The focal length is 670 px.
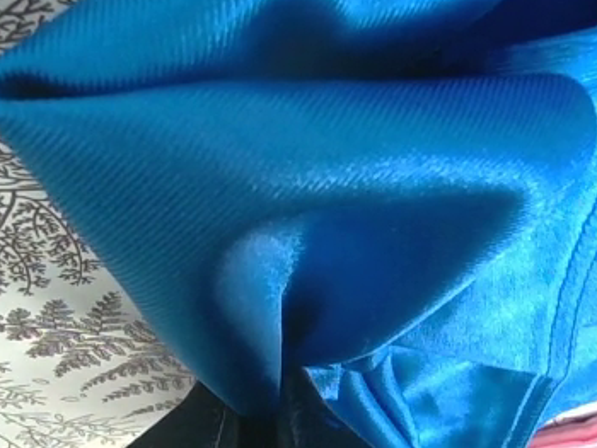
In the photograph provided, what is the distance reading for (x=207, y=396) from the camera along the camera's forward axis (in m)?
0.11

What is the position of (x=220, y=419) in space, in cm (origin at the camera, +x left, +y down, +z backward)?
(1.2, 3.0, -10.0)

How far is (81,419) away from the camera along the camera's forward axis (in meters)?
0.20

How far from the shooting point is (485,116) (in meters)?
0.09

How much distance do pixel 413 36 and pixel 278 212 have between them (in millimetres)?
29

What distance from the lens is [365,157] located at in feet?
0.28

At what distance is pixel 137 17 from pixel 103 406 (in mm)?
150

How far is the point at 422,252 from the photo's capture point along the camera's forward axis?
105 mm

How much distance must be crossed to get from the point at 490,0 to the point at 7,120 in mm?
62

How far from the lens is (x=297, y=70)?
0.294ft

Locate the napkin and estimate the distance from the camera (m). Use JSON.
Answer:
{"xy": [415, 189], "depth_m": 0.089}

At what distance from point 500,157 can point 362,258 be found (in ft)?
0.09

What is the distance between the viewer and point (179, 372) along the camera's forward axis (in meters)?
0.18

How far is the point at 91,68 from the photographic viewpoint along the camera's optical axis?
0.08 meters

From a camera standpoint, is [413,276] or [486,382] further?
[486,382]

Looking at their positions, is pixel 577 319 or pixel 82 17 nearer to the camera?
pixel 82 17

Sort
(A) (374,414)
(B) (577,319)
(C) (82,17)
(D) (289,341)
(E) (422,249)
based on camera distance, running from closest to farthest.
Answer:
(C) (82,17), (E) (422,249), (D) (289,341), (B) (577,319), (A) (374,414)

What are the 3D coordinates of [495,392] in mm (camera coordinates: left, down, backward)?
(-60, 52, -203)
